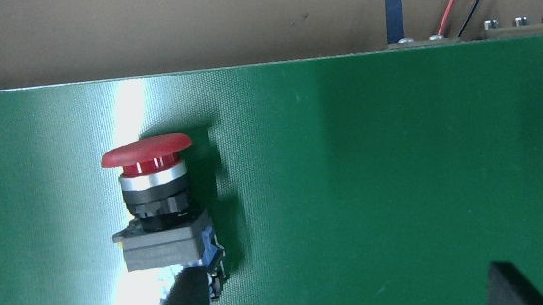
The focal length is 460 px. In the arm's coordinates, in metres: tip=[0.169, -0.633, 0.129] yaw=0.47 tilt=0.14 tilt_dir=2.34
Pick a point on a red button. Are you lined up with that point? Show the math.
Red button: at (148, 155)
Spot straight below the gripper: (341, 230)
Gap right in the image ~ -0.088 m
Gap up in the image ~ 0.039 m
Image right, in the arm's axes = (cos(yaw), sin(yaw)) = (cos(0.47), sin(0.47)) = (0.892, 0.453)
Image up, in the arm's axes = (-sin(yaw), cos(yaw)) = (-0.453, 0.892)
Move = gap right * image right + gap up * image up = -0.088 * (0.892, 0.453) + 0.039 * (-0.453, 0.892) = (-0.096, -0.005) m
Target = tip + move = (0.169, -0.633) + (-0.096, -0.005) = (0.073, -0.638) m
Length of the move = sqrt((-0.096)**2 + (-0.005)**2) = 0.096 m
Lined up (within 0.02 m)? 0.096 >= 0.02, so no
